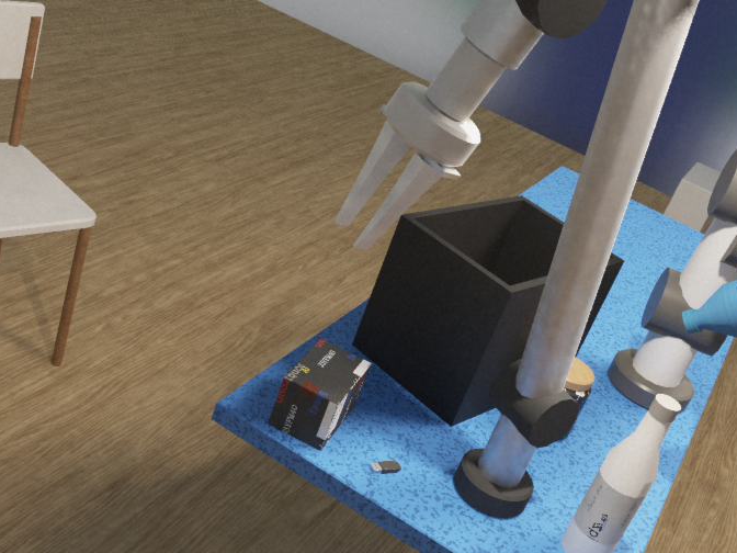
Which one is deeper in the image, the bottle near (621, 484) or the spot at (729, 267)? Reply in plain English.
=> The spot at (729, 267) is further away.
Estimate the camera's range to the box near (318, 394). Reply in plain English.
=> The box near (318, 394) sits about 1.22 meters away.
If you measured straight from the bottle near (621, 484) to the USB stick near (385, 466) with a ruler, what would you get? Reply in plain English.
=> Approximately 0.28 meters.
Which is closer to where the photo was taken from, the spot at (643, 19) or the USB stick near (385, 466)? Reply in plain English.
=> It's the spot at (643, 19).
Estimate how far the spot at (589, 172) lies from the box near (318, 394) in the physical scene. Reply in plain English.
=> Straight line: 0.42 meters.
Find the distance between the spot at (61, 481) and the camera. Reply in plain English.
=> 2.34 meters from the camera.
